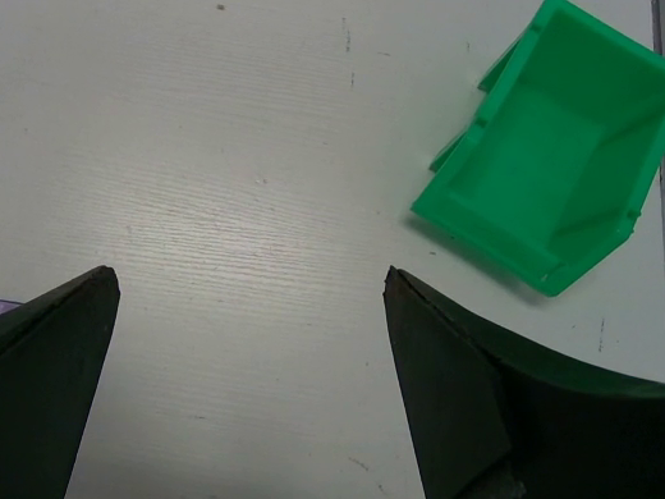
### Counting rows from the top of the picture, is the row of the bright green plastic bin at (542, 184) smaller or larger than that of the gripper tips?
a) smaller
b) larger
a

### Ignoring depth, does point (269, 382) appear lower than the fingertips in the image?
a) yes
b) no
a

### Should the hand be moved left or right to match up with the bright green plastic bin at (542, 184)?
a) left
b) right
b

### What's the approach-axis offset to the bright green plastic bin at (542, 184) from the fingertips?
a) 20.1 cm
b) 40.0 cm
a

